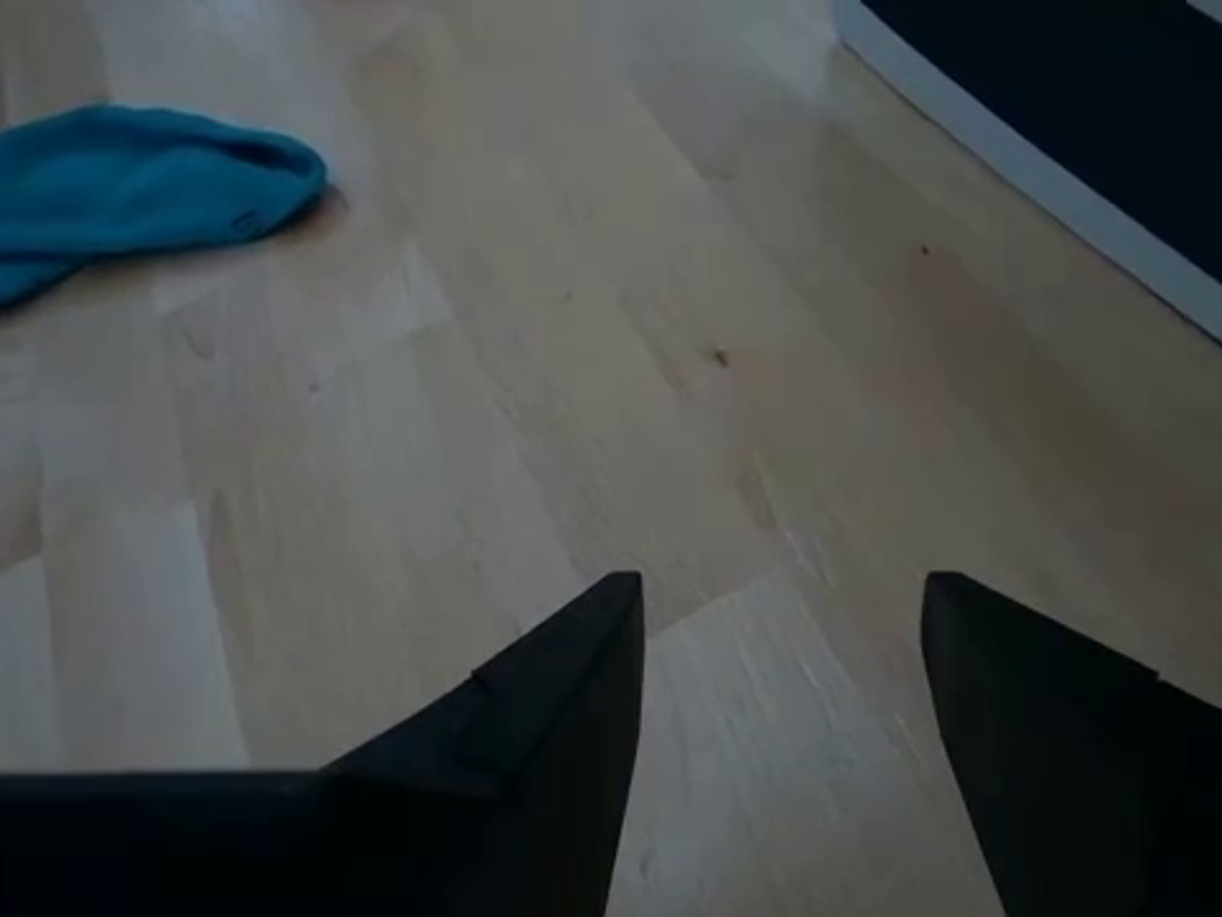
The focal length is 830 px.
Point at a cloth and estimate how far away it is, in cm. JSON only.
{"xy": [100, 182], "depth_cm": 27.9}
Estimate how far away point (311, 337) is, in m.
0.263
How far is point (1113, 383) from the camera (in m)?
0.211
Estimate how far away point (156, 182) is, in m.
0.279
